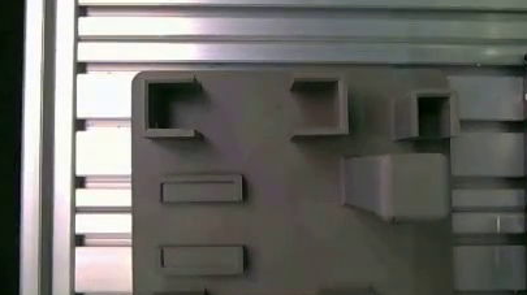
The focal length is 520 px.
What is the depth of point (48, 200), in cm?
35.6
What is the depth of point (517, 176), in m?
0.360
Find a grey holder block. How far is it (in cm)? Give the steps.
Location: (400, 187)
Edge pixels: (395, 153), (395, 221)
Apparent size = 221 - 153 = 68 px
Physical size ~ 2.8 cm
Depth = focal length * physical size / apparent size = 520 * 2.8 / 68 = 21.4 cm
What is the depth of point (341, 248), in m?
0.349
